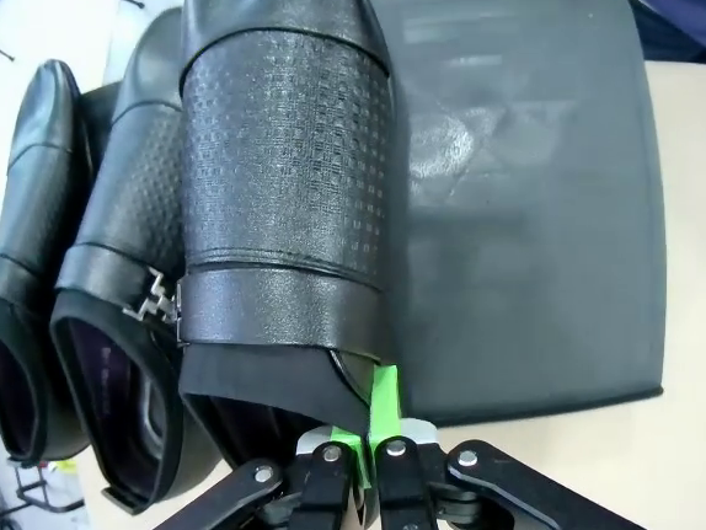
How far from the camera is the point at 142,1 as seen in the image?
156.3 cm

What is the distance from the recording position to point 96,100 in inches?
10.04

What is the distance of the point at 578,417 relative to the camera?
287 mm

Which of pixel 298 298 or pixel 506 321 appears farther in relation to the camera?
pixel 506 321

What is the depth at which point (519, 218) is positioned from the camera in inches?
8.83

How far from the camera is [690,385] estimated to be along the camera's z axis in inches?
10.53

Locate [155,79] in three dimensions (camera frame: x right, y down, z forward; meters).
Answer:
(-0.105, -0.098, 0.207)

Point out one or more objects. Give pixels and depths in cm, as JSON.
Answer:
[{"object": "stand", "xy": [534, 215], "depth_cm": 22.3}]

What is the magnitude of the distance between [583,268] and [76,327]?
268mm

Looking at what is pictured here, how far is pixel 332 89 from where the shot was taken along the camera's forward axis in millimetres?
119

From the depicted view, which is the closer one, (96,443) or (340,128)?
(340,128)

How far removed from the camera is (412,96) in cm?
22.5

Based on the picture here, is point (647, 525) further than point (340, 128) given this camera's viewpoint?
Yes

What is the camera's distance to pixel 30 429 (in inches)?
9.36

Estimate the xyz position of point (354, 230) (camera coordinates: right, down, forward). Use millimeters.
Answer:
(0, -9, 122)

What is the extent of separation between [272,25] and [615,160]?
19.1 centimetres

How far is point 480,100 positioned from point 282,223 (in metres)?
0.155

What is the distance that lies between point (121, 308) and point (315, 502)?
13.1 cm
